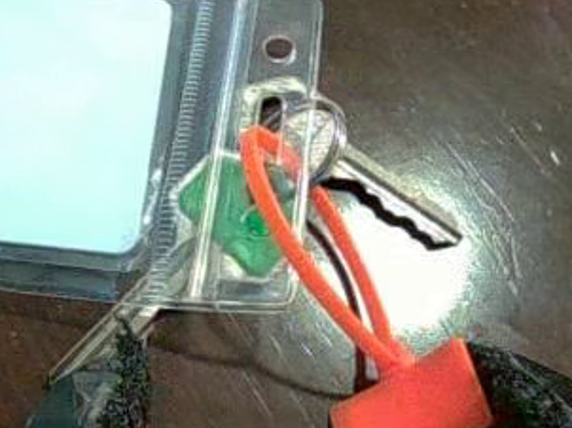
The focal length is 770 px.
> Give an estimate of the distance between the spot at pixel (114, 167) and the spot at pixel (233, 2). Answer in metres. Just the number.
0.045
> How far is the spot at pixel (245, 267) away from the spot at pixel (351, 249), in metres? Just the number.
0.019
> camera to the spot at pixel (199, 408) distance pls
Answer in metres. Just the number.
0.114
